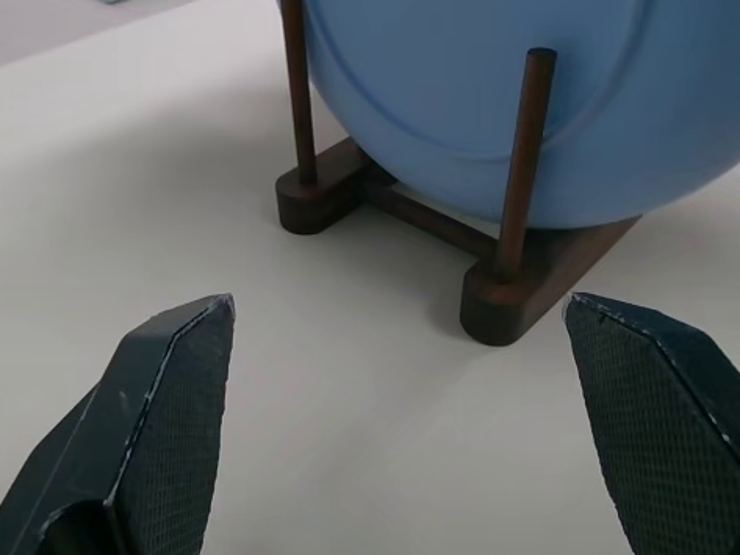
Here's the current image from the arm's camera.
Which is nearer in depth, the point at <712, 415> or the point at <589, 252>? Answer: the point at <712, 415>
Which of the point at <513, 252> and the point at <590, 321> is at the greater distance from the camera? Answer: the point at <513, 252>
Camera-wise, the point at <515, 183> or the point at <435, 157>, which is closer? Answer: the point at <515, 183>
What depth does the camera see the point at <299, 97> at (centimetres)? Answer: 23.5cm
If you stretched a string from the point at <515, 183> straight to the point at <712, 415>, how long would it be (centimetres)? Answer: 12.3cm
